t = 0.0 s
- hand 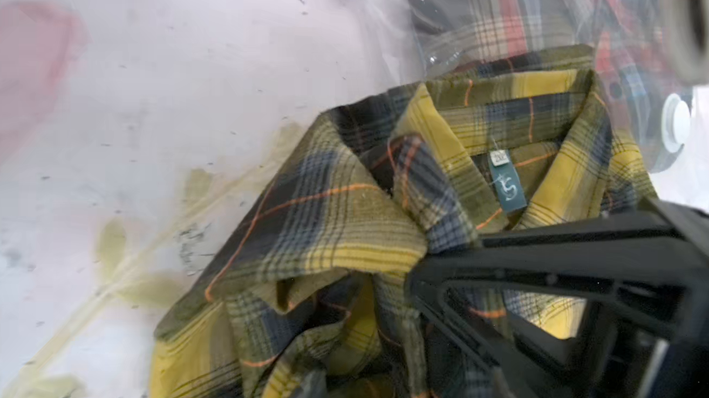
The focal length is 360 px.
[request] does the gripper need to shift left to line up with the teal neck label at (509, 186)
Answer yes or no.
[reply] No.
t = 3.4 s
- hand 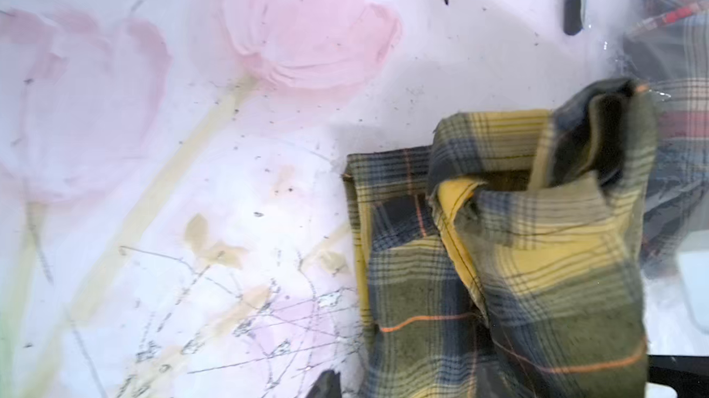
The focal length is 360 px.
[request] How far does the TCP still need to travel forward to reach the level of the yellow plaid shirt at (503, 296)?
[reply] Roughly 2.1in ahead of the tips.
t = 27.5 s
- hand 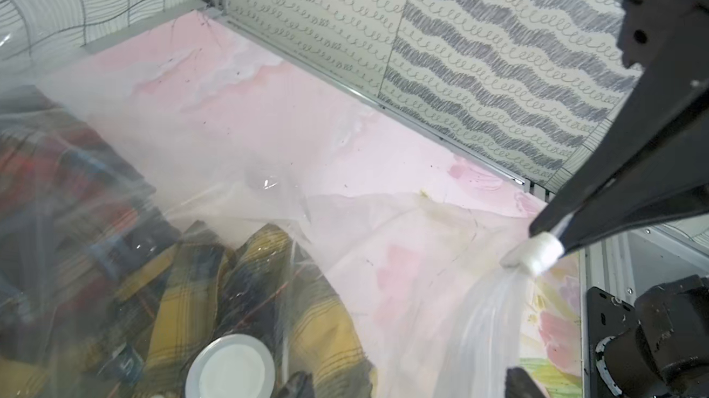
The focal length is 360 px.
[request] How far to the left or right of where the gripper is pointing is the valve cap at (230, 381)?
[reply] 4.4in left.
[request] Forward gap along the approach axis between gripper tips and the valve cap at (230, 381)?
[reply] 3.4in in the pointing direction.
